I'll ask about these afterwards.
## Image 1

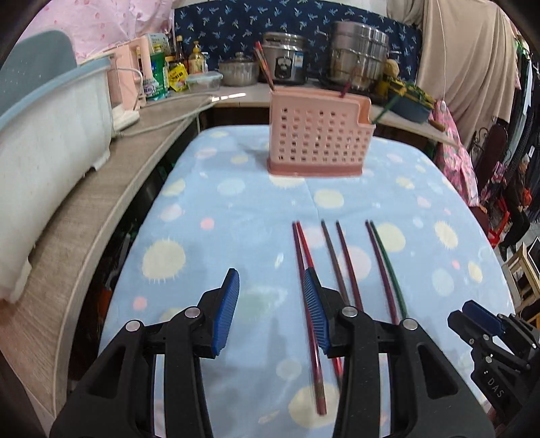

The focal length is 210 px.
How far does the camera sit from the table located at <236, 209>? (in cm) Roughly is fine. 30
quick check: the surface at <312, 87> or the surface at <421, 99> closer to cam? surface at <421, 99>
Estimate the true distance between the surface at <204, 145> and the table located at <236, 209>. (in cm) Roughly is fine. 22
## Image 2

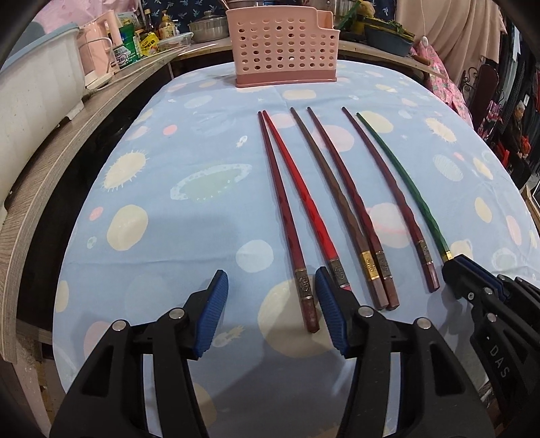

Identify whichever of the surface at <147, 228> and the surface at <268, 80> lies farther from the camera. surface at <268, 80>
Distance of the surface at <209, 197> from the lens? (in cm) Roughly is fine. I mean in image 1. 31
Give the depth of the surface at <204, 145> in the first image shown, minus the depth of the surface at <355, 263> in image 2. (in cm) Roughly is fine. 30
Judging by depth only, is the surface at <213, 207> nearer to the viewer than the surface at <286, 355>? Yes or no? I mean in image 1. No
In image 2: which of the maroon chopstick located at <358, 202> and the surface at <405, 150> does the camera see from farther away surface at <405, 150>
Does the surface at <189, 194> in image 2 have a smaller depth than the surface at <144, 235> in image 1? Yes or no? Yes
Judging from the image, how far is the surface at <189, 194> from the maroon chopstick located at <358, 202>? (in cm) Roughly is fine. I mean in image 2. 14
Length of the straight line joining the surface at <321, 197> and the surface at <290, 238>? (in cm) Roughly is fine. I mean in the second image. 4
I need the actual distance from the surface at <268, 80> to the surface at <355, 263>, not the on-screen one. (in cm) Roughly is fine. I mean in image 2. 31
